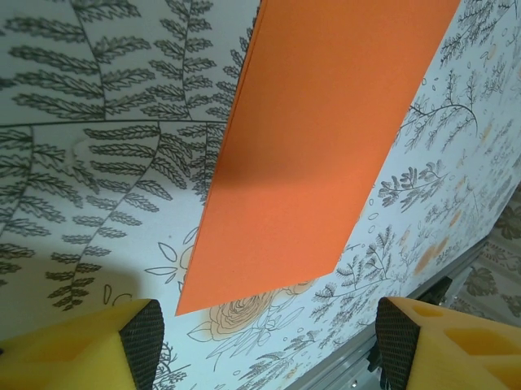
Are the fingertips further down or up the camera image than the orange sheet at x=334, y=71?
Down
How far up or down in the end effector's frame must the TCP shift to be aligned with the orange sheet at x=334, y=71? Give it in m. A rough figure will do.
Up by 0.06 m
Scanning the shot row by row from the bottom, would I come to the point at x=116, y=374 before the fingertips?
Yes
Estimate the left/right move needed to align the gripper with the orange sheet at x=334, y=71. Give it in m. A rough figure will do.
Right by 0.02 m
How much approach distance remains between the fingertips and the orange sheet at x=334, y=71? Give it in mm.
About 45 mm
